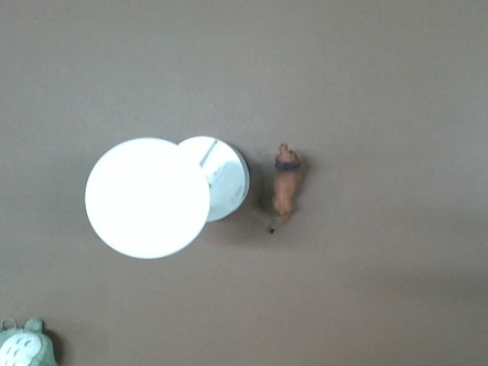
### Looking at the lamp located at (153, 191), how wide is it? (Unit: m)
0.111m

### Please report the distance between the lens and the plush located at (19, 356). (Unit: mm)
621mm

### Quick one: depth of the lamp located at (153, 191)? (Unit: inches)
16.1in

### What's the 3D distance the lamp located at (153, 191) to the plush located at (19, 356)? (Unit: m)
0.410m

